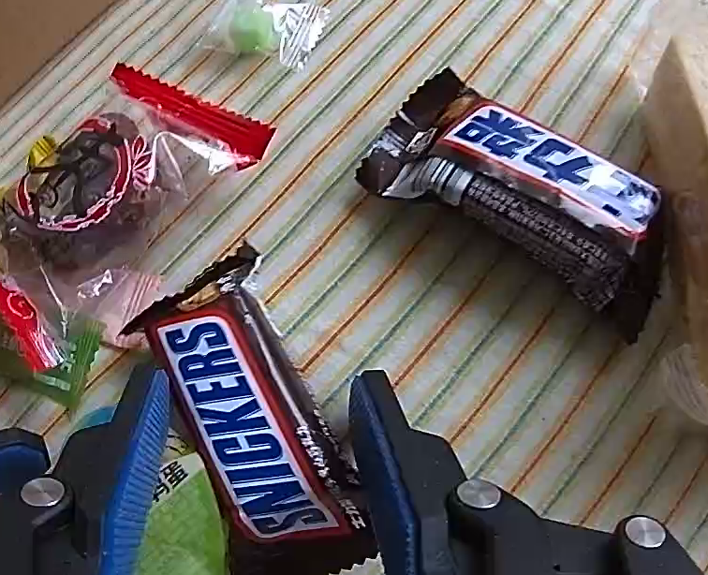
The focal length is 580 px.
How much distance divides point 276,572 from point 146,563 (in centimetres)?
2.7

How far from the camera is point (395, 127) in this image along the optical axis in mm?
148

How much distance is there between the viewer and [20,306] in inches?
4.98

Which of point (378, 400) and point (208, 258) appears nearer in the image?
point (378, 400)

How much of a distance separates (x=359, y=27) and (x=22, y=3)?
0.12 metres

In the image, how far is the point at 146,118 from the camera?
0.14 meters

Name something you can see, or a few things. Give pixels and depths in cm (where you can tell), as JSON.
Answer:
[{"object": "clear red-ended packet", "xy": [99, 199]}, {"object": "small green candy", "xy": [264, 30], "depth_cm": 16.7}]

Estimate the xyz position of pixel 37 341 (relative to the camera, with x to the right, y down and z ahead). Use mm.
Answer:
(-75, 14, 123)

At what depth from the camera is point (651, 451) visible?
121 mm

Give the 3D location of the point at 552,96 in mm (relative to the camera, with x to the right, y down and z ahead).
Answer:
(60, -54, 156)

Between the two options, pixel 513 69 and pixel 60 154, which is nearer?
pixel 60 154

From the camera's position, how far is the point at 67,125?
172 mm

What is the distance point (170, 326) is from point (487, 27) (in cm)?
13.1

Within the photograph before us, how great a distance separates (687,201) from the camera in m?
0.12

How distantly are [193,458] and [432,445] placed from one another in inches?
1.96

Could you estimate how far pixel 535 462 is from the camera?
124 millimetres

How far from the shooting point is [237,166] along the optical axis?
0.15m

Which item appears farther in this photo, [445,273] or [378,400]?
[445,273]
